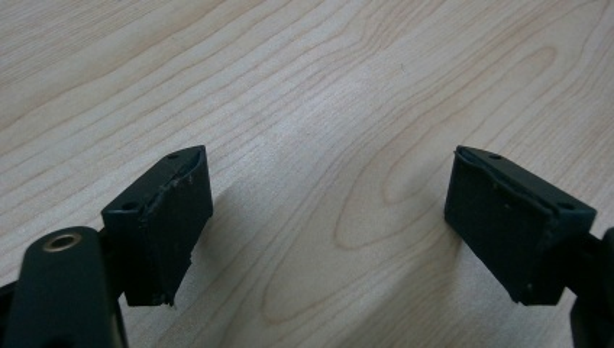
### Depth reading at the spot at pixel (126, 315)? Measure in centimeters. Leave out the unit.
9.0

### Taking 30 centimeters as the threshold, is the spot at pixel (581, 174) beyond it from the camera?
no

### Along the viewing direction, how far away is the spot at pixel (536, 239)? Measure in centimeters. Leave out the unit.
6.2

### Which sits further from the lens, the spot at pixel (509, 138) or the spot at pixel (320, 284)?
spot at pixel (509, 138)

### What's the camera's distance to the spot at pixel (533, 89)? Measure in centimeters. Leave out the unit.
12.3

